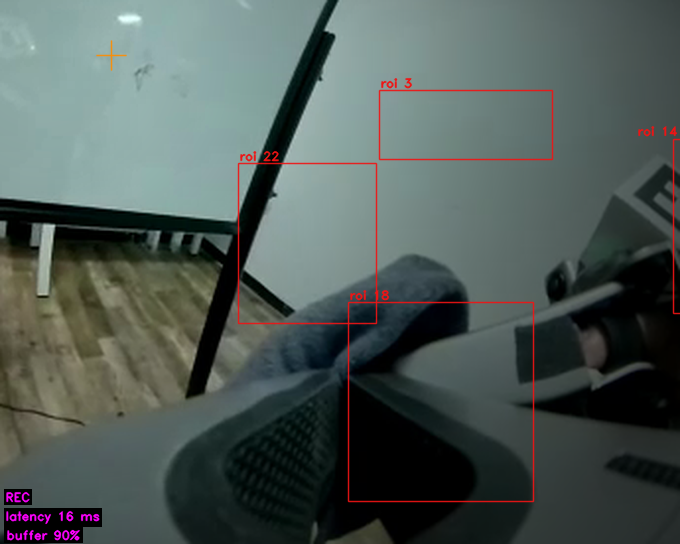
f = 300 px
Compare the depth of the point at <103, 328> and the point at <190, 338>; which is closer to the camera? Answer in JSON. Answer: {"answer": "point at <103, 328>"}
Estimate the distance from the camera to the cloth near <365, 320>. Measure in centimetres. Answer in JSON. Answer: {"answer_cm": 11.3}
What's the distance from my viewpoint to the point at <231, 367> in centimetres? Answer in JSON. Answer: {"answer_cm": 105.0}
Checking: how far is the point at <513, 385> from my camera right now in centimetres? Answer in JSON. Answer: {"answer_cm": 8.7}
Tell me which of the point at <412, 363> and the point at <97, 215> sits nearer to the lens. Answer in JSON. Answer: {"answer": "point at <412, 363>"}
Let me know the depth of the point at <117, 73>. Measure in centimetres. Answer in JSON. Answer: {"answer_cm": 15.5}
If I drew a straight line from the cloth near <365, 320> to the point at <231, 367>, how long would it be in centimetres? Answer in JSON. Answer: {"answer_cm": 107.4}
